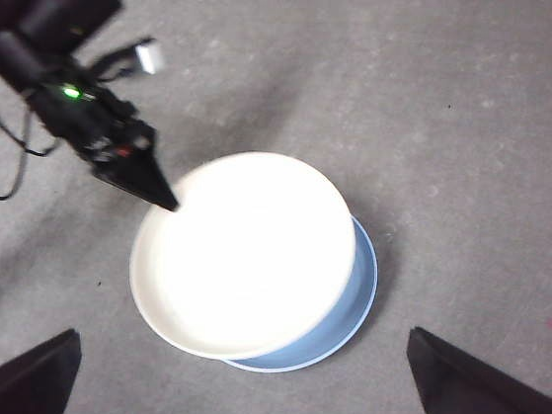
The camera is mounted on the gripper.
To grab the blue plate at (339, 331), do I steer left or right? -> For the blue plate at (339, 331), it's right.
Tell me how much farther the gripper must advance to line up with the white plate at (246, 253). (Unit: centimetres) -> 25.4 centimetres forward.
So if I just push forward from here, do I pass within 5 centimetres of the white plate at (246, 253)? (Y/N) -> N
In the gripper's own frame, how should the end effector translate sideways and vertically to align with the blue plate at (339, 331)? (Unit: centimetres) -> It's 8.6 centimetres right and 15.4 centimetres down.
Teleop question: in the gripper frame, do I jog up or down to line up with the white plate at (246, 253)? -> You'd move down.
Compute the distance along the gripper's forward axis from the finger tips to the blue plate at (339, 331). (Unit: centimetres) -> It's 24.0 centimetres.
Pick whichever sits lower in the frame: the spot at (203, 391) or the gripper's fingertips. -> The spot at (203, 391) is lower in the frame.
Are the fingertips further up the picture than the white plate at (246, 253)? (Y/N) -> N.
